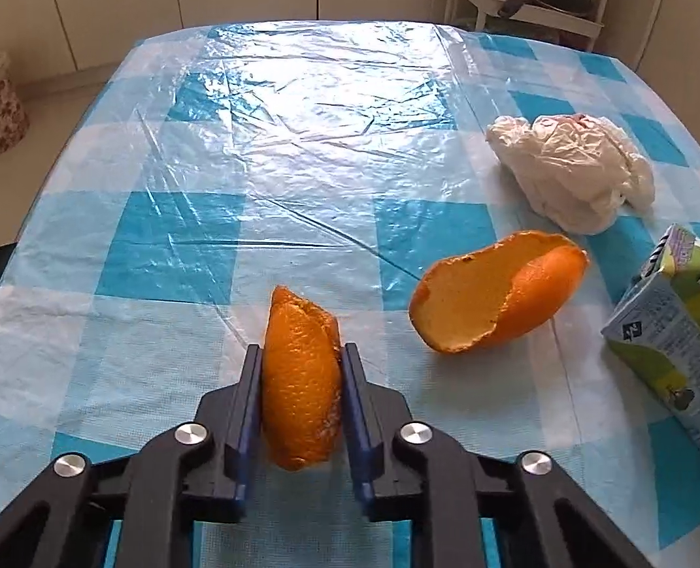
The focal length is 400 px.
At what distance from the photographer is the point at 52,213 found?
153 millimetres

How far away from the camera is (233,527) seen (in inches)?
3.92

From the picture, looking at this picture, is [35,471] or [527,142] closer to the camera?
[35,471]

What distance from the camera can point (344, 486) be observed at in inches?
4.37

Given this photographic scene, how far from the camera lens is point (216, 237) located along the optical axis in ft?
0.512

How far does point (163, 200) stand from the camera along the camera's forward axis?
164 mm

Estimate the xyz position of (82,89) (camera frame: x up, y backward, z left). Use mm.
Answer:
(605, -938, 821)

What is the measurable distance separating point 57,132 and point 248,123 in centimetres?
102.0

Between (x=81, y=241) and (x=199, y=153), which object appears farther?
(x=199, y=153)

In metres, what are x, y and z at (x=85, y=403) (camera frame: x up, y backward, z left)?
(-0.043, -0.111, 0.088)

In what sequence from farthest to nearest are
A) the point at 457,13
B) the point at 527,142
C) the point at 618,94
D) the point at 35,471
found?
the point at 457,13, the point at 618,94, the point at 527,142, the point at 35,471

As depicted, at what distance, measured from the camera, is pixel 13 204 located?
690 millimetres

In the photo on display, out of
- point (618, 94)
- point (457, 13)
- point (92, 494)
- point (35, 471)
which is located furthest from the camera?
point (457, 13)

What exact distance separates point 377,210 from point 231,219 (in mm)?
63

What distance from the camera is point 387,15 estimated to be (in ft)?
2.917

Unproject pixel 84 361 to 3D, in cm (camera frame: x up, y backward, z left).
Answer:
(-3.0, -11.9, 9.3)

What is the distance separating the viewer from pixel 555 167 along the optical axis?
0.161 metres

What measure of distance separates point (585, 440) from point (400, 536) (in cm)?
7.6

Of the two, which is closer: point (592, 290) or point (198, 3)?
point (592, 290)

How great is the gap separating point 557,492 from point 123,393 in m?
0.127

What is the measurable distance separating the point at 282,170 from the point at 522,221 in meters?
0.116

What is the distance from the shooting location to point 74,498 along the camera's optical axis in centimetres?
5.2

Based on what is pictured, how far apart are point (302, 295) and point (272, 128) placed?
103 millimetres
